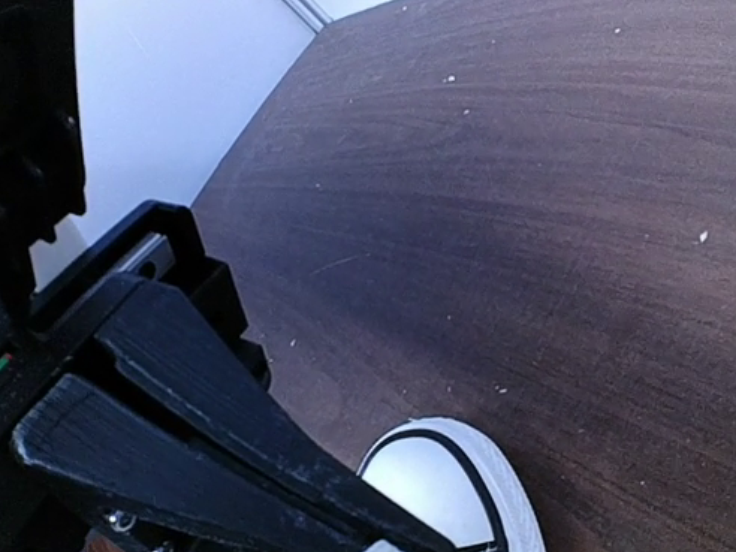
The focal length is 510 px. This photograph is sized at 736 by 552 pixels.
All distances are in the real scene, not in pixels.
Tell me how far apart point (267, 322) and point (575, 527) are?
261mm

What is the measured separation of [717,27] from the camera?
23.1 cm

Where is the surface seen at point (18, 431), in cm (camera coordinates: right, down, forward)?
(-6.1, 2.6, 7.1)

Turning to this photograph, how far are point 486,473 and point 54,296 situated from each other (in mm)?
144

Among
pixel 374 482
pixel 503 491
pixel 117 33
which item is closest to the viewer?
pixel 503 491

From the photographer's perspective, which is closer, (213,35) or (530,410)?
(530,410)

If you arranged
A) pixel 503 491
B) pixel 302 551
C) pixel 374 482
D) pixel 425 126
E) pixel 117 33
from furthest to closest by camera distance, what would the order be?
pixel 117 33 > pixel 425 126 > pixel 374 482 > pixel 503 491 > pixel 302 551

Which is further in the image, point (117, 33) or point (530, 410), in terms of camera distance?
point (117, 33)

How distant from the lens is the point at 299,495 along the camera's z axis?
3.15 inches

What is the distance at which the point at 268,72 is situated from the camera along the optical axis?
0.71 m

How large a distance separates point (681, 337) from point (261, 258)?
0.33m

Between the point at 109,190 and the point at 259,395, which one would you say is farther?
the point at 109,190

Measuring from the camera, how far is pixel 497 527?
150 millimetres

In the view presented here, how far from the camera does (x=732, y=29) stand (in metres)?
0.22

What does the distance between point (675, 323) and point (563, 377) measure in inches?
2.07

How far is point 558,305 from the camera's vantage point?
0.22 m

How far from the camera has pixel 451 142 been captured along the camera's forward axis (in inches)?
13.27

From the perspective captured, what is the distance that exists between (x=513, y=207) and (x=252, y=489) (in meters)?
0.23

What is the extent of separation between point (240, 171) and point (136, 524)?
0.53 m

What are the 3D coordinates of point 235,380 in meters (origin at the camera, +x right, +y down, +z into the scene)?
(-0.024, 0.019, 0.089)

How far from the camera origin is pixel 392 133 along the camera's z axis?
0.39m

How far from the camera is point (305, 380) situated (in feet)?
1.00

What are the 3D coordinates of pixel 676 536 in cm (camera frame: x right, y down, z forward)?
(10.7, 8.8, 13.6)
